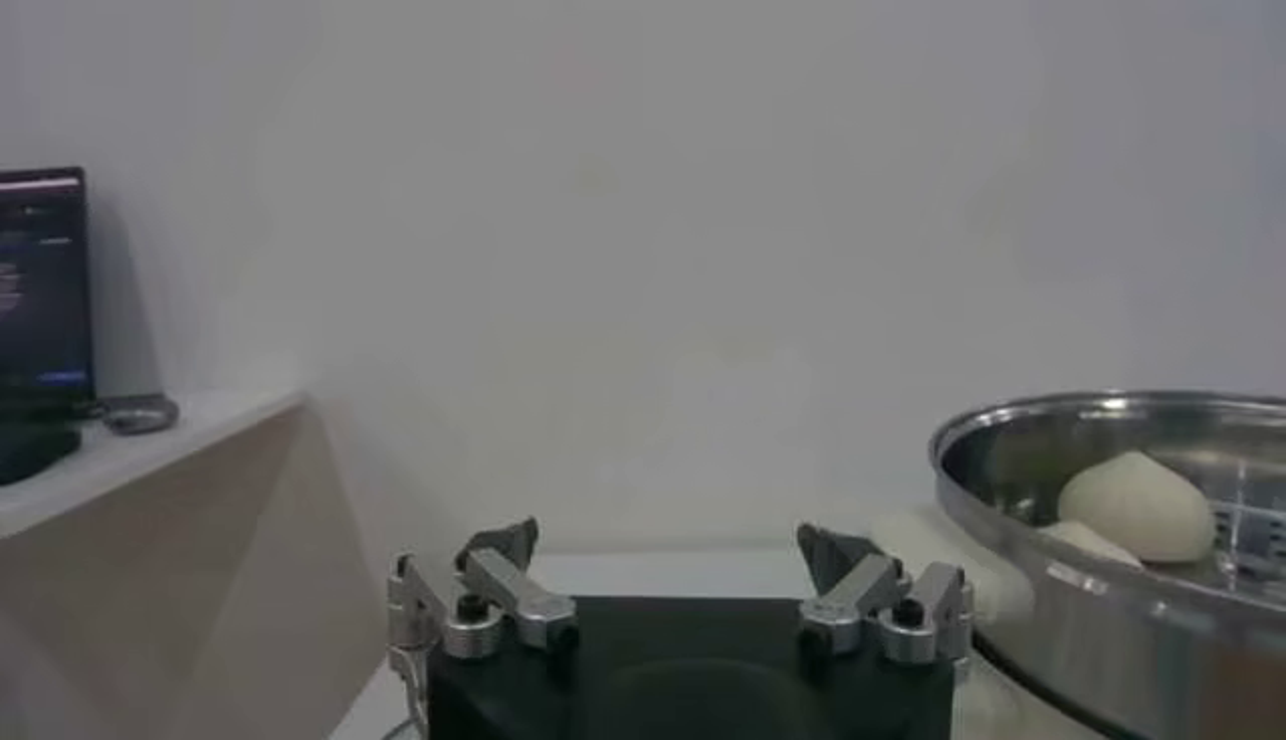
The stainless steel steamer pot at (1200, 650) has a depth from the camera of 22 cm.
